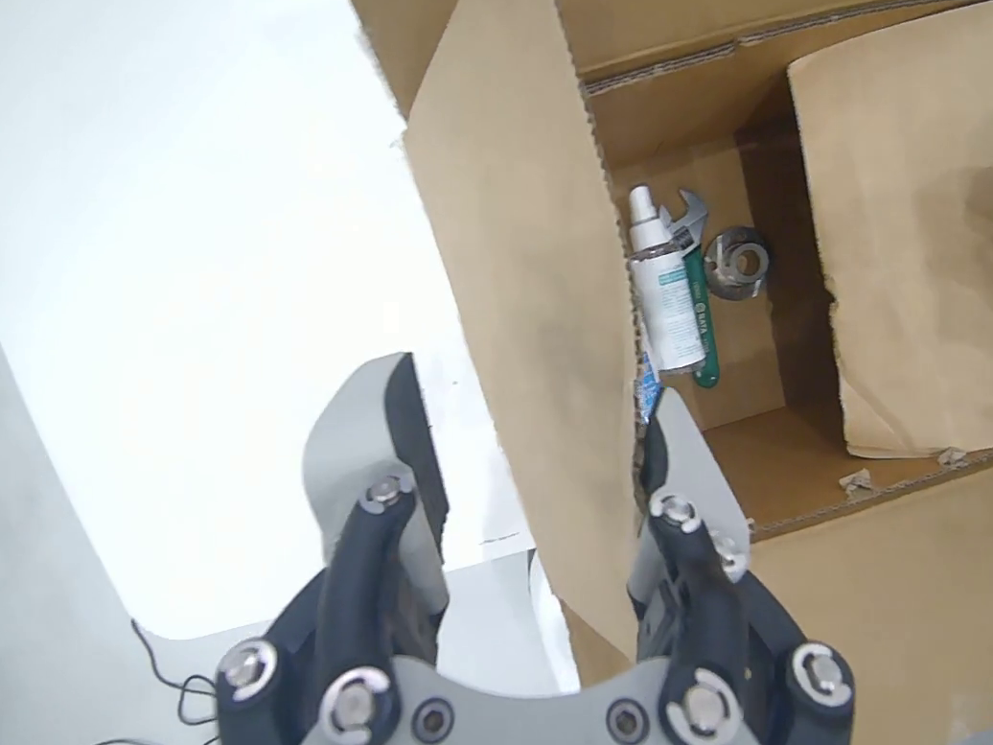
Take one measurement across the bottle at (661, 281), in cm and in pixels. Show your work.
True size ~ 13.6 cm
Edges: (638, 186), (683, 371)
Size in pixels = sqrt((683 - 638)**2 + (371 - 186)**2) = 190 px
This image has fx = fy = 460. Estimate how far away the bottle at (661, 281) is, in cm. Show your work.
Distance from the camera = focal length * true size / size in pixels = 460 * 13.6 / 190 = 32.9 cm
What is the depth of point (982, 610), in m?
0.214
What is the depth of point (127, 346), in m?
0.340
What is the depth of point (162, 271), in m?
0.337
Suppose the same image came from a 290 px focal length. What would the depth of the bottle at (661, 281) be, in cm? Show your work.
Distance from the camera = focal length * true size / size in pixels = 290 * 13.6 / 190 = 20.8 cm
